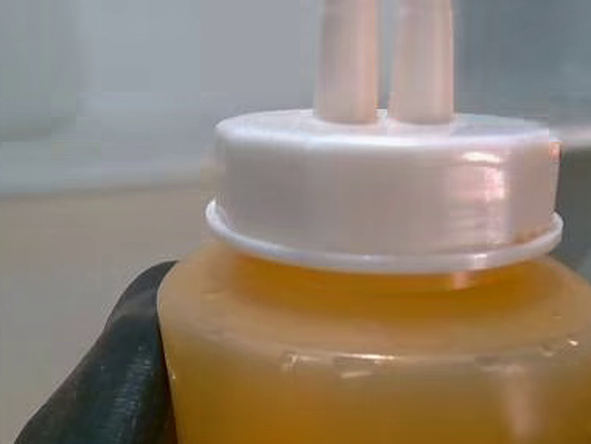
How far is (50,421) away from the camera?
5.7cm

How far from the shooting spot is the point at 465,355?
0.05m

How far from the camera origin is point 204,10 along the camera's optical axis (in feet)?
0.85

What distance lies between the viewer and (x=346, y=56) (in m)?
0.06

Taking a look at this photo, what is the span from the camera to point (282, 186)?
0.06 meters

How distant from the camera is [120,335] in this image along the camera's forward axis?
0.216ft

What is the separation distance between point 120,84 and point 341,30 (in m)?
0.21

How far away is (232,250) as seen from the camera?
0.06 m

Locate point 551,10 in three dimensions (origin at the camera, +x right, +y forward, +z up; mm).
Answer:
(113, 279, 93)

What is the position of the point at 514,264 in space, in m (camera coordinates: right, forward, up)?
(0.022, 0.063, -0.004)

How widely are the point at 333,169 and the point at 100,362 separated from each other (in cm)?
3.1

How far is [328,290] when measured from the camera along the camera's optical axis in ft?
0.20

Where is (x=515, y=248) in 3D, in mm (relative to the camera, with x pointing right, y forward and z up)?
(21, 60, -3)

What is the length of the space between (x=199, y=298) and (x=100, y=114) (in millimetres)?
213

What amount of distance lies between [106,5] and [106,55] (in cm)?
1.9

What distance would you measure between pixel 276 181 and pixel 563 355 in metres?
0.03

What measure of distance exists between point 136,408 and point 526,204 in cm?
4.3

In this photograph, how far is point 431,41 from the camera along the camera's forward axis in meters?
0.06
